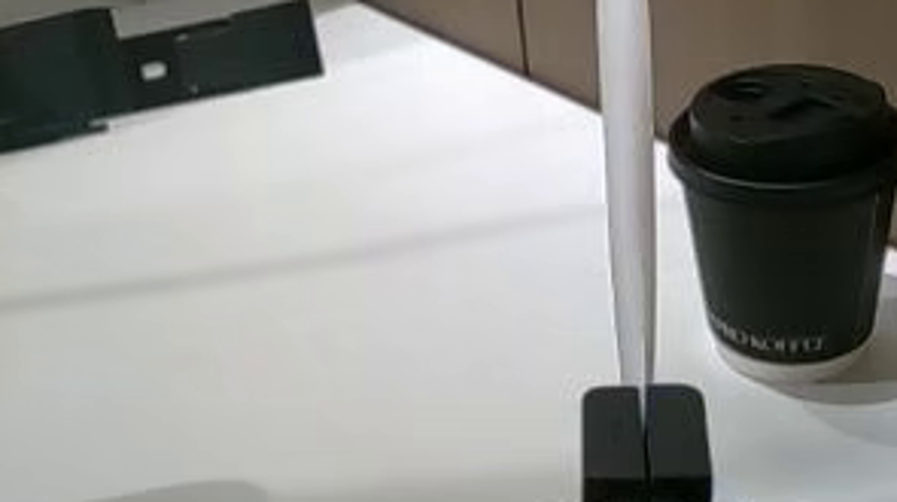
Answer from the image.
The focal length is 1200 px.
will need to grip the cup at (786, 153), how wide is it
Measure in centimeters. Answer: I'd say 7 cm.
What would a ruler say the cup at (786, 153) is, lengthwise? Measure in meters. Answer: 0.12 m or so.
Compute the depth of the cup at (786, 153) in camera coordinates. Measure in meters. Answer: The camera is 0.42 m from the cup at (786, 153).
